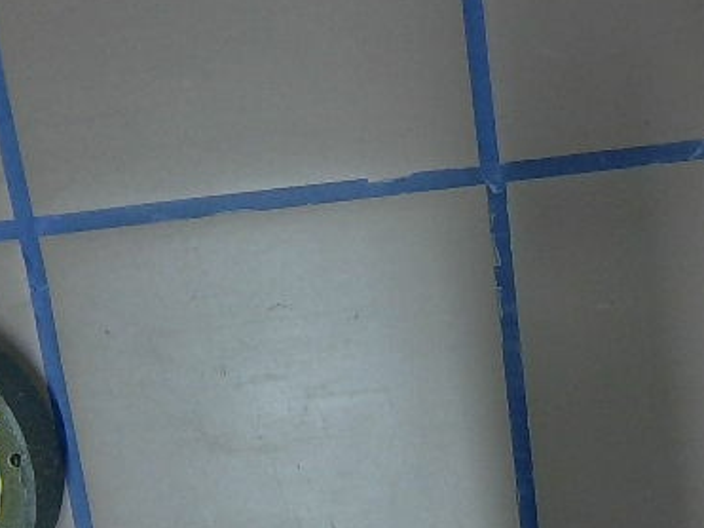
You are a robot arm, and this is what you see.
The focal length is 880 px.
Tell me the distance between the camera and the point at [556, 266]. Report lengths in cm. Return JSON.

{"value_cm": 44.7}

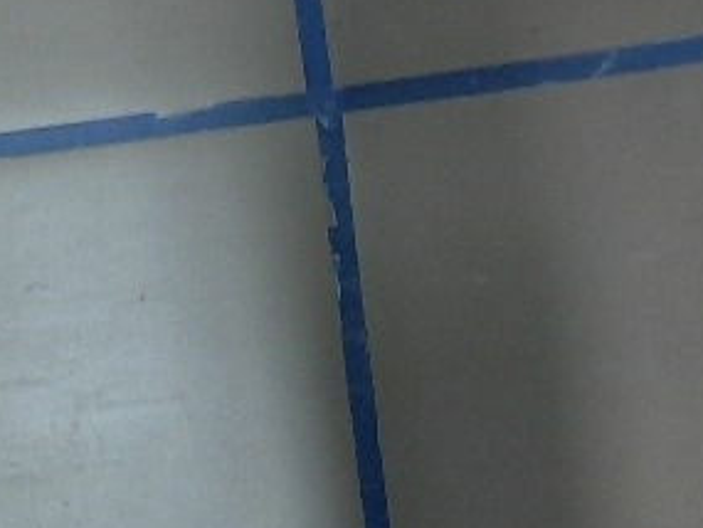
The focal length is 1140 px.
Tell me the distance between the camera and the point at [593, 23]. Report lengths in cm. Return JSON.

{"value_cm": 43.0}

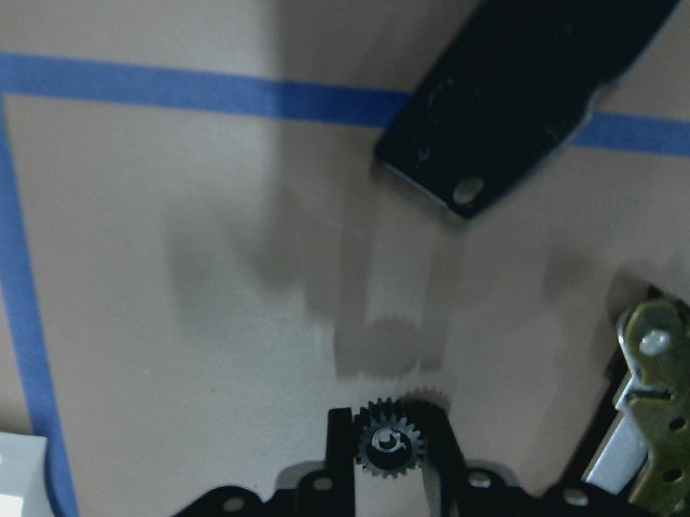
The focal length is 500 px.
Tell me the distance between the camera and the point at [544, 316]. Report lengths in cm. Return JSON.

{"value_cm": 16.6}

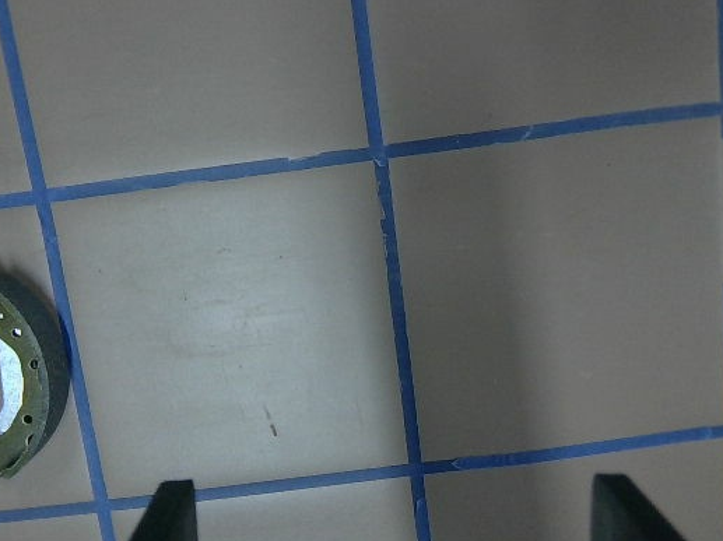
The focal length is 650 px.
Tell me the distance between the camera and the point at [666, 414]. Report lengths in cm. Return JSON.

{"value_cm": 49.4}

